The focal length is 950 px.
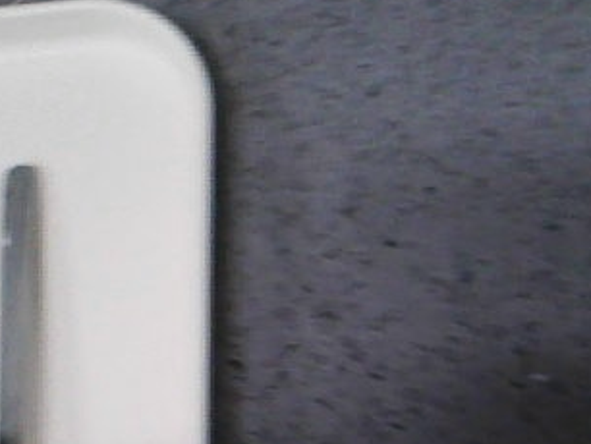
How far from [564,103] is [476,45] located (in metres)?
0.029

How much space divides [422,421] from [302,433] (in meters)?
0.030

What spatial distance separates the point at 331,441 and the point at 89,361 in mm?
65

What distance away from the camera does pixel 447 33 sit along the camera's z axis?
0.261 meters

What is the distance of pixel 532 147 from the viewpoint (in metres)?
0.249

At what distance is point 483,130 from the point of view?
0.825ft

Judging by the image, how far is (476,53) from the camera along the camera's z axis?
258 millimetres

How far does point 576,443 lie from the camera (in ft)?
0.736

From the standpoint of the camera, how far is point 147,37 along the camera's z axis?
25.6cm

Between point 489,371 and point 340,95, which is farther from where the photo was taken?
point 340,95

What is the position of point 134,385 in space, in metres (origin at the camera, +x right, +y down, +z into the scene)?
(-0.041, 0.041, 0.240)

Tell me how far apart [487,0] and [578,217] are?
0.065 m

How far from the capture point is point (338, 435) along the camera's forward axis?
0.231 meters

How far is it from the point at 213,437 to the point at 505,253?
87 millimetres

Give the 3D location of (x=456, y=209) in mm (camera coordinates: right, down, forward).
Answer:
(42, -3, 246)

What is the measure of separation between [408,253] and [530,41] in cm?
6.7

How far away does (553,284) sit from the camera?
23.7cm

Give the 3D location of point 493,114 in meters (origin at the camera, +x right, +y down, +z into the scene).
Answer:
(0.052, -0.028, 0.253)

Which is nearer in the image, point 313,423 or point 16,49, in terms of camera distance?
point 313,423

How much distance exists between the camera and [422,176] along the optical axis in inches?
9.83
